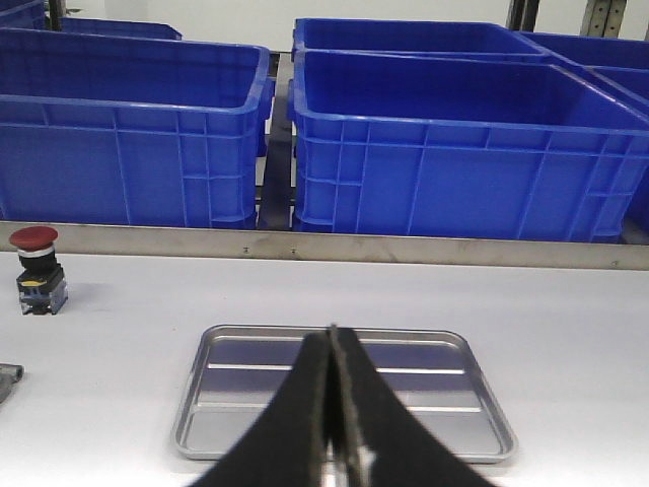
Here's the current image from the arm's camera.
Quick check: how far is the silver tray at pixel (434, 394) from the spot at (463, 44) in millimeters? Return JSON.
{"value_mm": 907}
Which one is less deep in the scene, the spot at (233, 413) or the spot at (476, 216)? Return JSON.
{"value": "spot at (233, 413)"}
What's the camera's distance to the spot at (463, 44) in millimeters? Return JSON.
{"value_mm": 1095}
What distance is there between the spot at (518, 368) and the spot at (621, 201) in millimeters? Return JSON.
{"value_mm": 277}
